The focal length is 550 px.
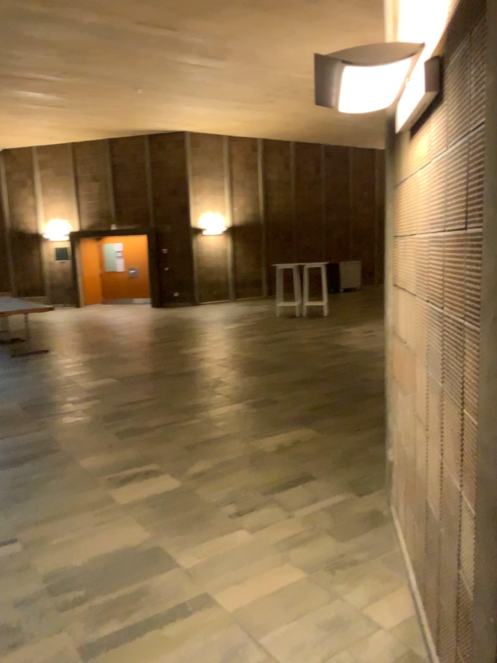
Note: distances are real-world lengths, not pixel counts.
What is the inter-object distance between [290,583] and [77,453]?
230 cm

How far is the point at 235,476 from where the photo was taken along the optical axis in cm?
372

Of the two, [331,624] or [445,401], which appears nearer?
[445,401]

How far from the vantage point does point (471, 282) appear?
4.55 ft

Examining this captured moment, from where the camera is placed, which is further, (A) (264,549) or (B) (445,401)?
(A) (264,549)

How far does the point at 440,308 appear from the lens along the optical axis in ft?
5.78

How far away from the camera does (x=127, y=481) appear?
146 inches

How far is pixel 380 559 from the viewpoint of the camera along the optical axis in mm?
2680

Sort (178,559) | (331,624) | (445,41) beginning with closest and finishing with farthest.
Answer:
(445,41), (331,624), (178,559)

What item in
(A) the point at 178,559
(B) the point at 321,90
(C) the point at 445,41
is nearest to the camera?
(C) the point at 445,41

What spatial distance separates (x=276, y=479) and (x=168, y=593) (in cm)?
130

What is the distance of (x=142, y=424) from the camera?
485 cm

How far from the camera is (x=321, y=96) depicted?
6.84 ft

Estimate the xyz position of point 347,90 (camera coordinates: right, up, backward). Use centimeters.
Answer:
(36, 88, -202)

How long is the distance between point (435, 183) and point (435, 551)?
1.25m

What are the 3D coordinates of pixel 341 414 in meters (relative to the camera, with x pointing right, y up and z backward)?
(0.83, -0.76, -4.93)

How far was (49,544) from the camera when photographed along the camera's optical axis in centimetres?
296

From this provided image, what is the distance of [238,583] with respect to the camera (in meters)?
2.55

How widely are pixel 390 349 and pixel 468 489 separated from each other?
156 cm

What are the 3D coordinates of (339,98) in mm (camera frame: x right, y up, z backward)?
(340, 877, -2078)

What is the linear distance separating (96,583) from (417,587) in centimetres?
146

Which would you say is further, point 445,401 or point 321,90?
point 321,90

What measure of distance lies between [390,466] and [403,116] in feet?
6.04
